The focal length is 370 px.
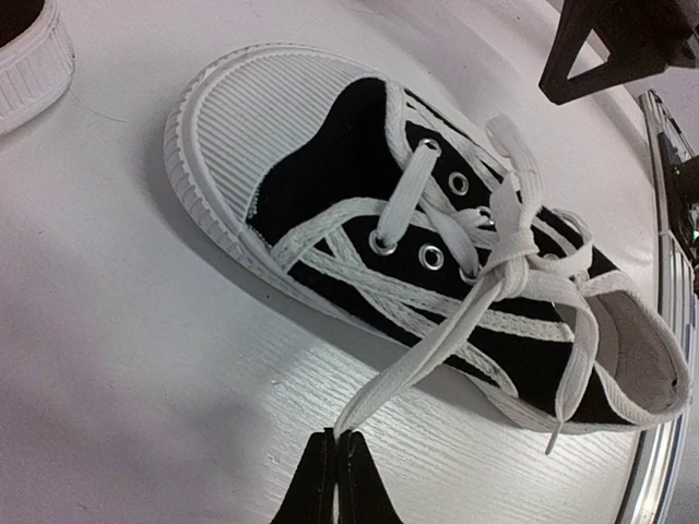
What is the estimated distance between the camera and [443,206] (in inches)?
4.81

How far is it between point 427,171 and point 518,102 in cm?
19.2

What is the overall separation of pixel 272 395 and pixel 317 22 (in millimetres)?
202

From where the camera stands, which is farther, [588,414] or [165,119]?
[165,119]

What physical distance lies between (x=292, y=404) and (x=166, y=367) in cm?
4.9

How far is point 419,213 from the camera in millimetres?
117

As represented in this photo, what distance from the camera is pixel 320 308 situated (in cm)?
13.5

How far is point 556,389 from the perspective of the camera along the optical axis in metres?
0.116

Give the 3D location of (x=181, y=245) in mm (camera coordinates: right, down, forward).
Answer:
(-60, -4, 133)

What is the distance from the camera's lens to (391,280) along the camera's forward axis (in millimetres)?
114

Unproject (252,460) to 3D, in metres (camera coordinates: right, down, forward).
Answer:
(-0.032, 0.076, 0.121)

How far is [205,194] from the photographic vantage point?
4.28 inches

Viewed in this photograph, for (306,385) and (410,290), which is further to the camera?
(306,385)

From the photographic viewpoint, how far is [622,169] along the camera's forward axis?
308 mm

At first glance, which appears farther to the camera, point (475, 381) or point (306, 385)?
point (475, 381)

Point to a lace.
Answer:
(437,338)

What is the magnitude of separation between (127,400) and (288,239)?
0.270ft

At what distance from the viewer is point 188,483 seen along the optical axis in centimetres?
11.0
